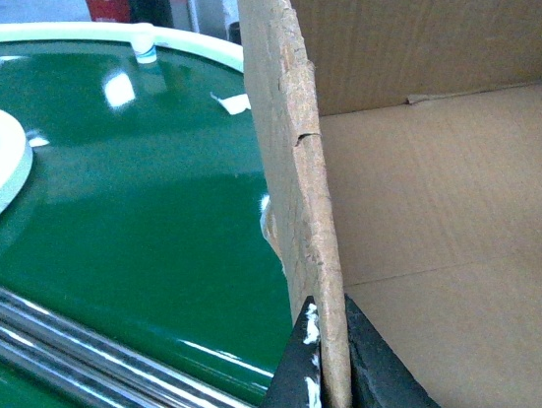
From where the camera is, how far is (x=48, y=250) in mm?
569

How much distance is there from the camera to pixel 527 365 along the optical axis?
23.4cm

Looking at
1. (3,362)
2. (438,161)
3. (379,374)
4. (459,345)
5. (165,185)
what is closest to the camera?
(379,374)

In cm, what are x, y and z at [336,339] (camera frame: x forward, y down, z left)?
(7.6, 2.6, -1.3)

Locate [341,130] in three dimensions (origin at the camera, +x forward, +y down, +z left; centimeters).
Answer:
(33.4, -6.2, -6.0)

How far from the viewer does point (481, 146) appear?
32.2 centimetres

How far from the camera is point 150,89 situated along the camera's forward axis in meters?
0.956

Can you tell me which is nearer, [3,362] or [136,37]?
[3,362]

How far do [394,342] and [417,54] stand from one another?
0.681 ft

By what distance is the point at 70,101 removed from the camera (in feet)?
3.045

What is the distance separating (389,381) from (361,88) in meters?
0.283

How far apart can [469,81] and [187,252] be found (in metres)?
0.399

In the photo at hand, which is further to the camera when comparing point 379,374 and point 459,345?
point 459,345

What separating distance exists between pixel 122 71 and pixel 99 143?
0.338 metres

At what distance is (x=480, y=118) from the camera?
1.097 feet

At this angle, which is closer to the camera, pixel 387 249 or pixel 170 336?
pixel 387 249

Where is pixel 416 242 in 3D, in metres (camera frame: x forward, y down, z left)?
(0.282, 0.028, -0.105)

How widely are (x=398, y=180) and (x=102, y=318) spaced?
37.9 centimetres

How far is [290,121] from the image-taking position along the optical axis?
0.324ft

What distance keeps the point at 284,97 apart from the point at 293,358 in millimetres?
64

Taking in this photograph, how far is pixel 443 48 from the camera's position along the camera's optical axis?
29.3cm

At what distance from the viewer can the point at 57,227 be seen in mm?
606

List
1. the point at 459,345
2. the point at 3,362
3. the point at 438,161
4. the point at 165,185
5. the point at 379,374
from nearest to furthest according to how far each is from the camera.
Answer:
the point at 379,374 < the point at 459,345 < the point at 438,161 < the point at 3,362 < the point at 165,185
